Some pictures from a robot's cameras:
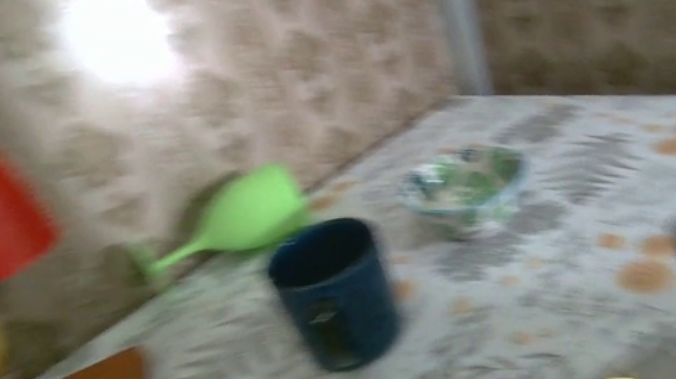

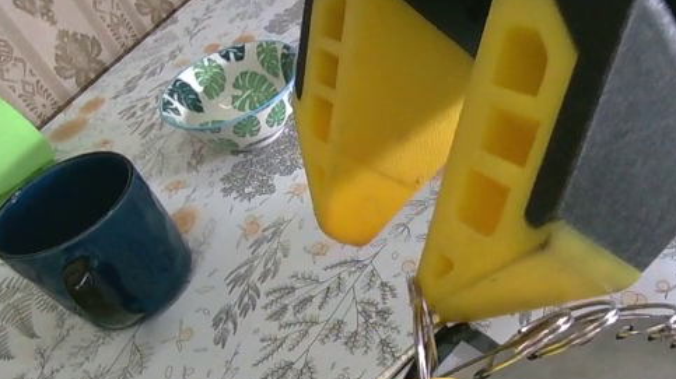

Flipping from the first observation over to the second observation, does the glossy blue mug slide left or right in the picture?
left
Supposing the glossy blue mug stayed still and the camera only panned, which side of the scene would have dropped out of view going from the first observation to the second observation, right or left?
left
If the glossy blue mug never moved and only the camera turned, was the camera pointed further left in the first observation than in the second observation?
yes
